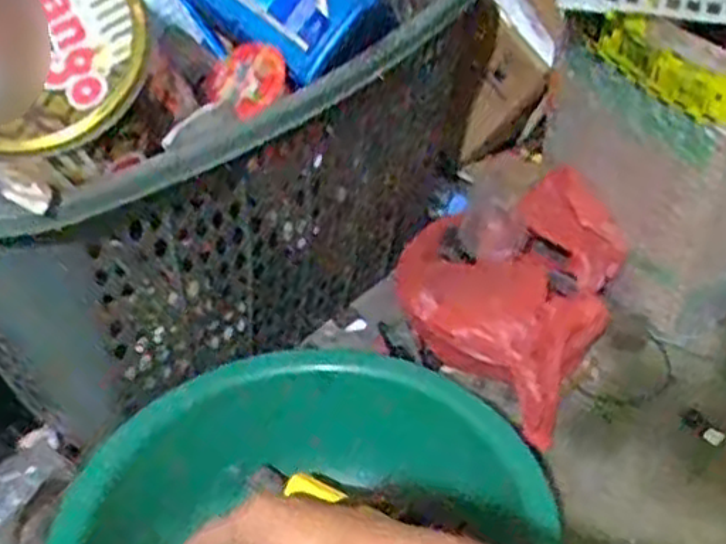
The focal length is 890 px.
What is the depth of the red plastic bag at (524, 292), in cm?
89.9
